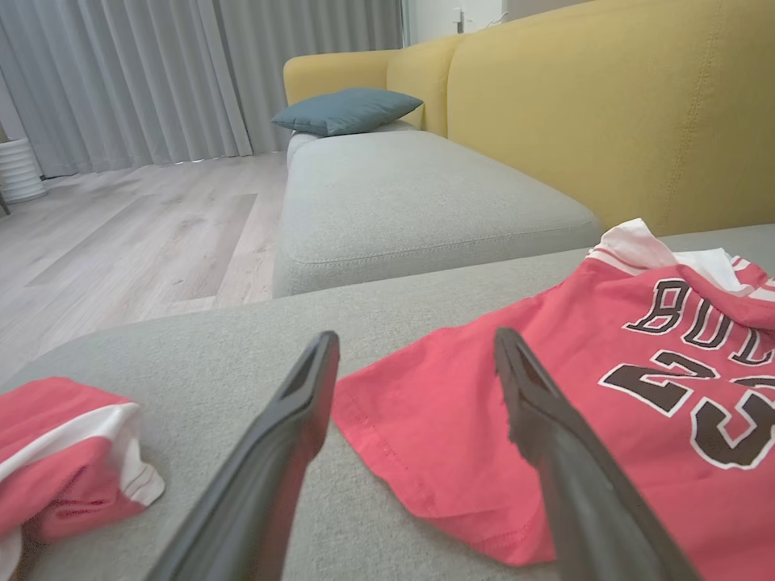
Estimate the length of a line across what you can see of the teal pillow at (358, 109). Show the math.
True span: about 66.9 cm
Edge pixels: (272, 119), (423, 103)
Span in the image = sqrt((423 - 272)^2 + (119 - 103)^2) = 152 px
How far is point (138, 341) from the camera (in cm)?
36.1
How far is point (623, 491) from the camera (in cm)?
6.1
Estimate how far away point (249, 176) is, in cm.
265.9
